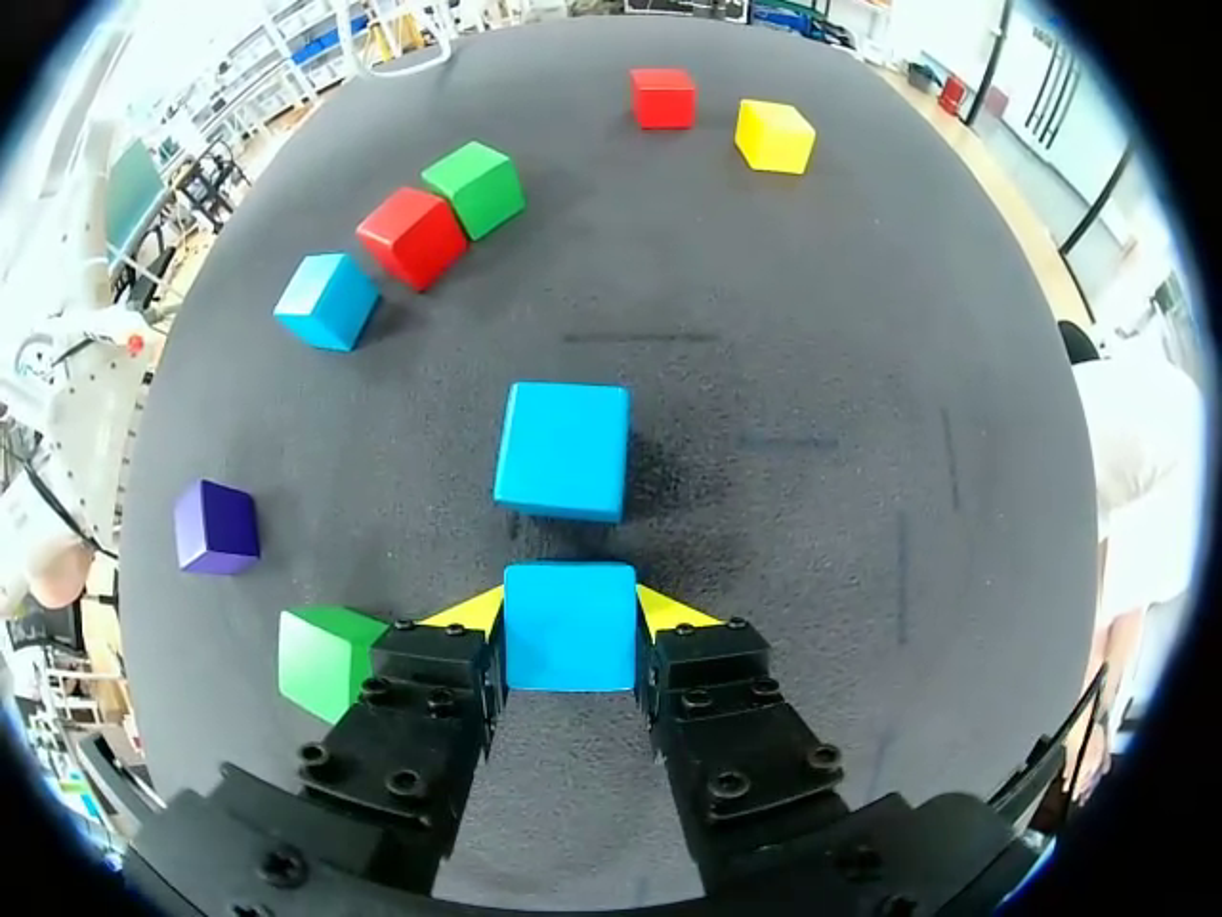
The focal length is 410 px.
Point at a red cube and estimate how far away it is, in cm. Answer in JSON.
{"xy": [413, 234], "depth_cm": 12.8}
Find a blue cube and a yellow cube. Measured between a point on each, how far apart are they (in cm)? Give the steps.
Blue cube: pixel (562, 467), depth ≈ 9.2 cm
Yellow cube: pixel (774, 138), depth ≈ 13.4 cm
Difference in the image plane ≈ 17.7 cm
Depth difference = 13.4 - 9.2 = 4.2 cm
Straight-line distance = √(difference in the image plane² + depth difference²) = √(17.7² + 4.2²) = 18.2 cm
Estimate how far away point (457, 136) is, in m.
0.19
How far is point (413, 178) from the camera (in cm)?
18.0
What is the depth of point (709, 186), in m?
0.15
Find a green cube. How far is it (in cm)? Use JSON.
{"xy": [478, 176], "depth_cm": 13.0}
